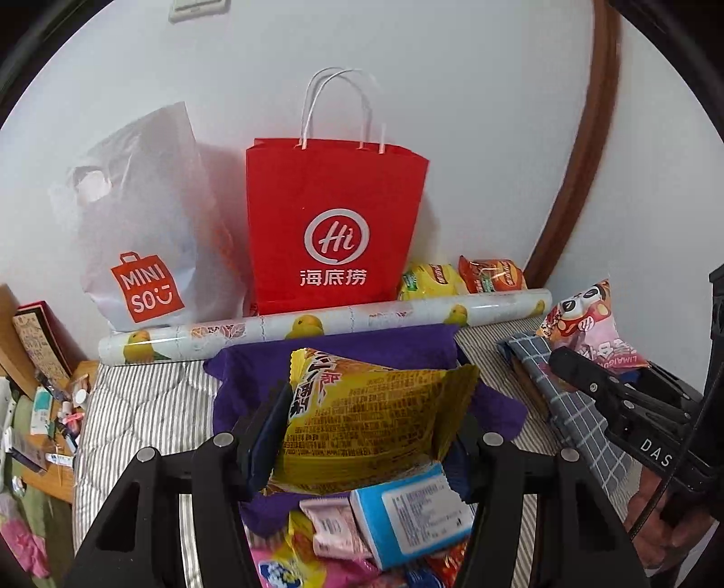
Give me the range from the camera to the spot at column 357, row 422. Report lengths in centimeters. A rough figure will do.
8 centimetres
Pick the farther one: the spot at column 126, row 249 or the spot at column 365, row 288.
the spot at column 365, row 288
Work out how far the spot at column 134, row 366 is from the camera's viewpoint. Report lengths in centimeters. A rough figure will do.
32 centimetres
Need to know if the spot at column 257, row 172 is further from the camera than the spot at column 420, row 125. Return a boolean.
false
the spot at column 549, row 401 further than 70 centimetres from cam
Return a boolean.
false
